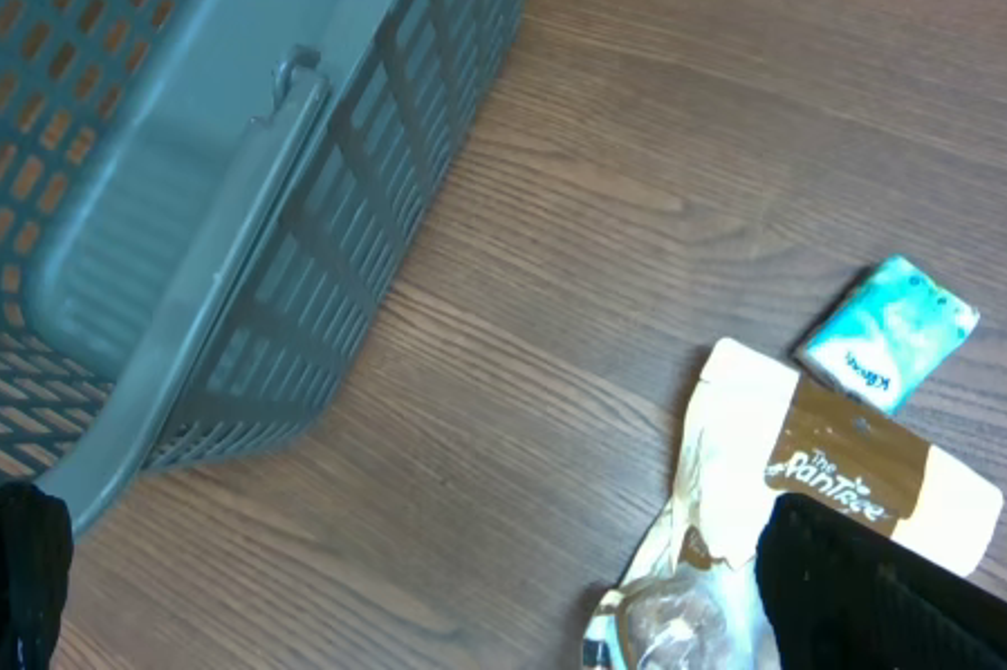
To place the beige snack bag at <779, 438> at the grey plastic basket at <86, 88>, the robot would have to move it horizontally to the left in the image.
The side of the image the grey plastic basket at <86, 88> must move toward to reach the small teal pack is the right.
The vertical direction in the picture that takes the beige snack bag at <779, 438> to the grey plastic basket at <86, 88> is up.
In image terms, the vertical direction the grey plastic basket at <86, 88> must move to reach the small teal pack is down.
